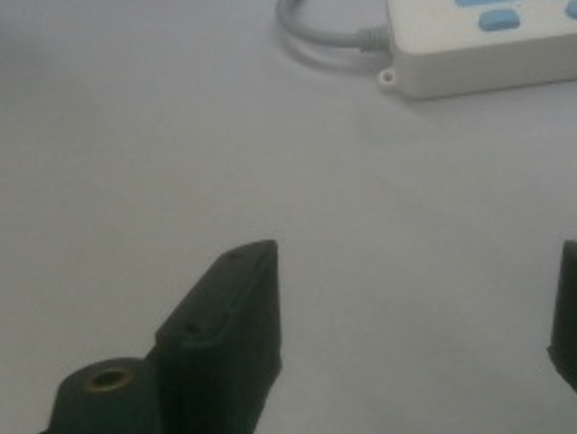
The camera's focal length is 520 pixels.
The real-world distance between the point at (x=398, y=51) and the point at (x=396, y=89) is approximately 0.027 m.
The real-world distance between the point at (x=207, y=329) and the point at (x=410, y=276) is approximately 0.141 m.
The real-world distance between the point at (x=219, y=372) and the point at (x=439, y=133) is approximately 0.202 m.
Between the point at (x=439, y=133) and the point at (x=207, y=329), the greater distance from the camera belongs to the point at (x=439, y=133).
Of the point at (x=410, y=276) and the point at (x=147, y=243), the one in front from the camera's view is the point at (x=410, y=276).
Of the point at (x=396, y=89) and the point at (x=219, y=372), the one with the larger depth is the point at (x=396, y=89).
